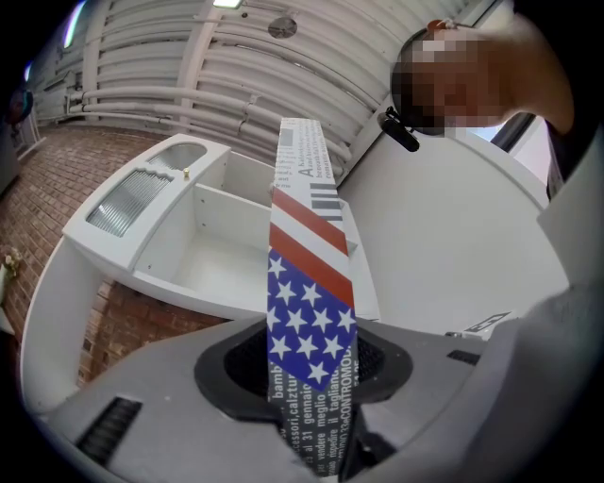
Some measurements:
[INFO] camera-to-book @ (307, 265) distance: 3.1 inches
[INFO] deeper object, point (417, 285) vs point (339, 251): Point (417, 285)
[INFO] point (293, 111) to the book @ (307, 265) straight line: 69.4 inches
[INFO] point (379, 163) depth from viewpoint: 45.1 inches
[INFO] est. distance point (379, 163) to point (371, 160): 5.9 inches
[INFO] point (371, 160) distance from lens: 49.6 inches
[INFO] camera depth of point (236, 225): 21.3 inches
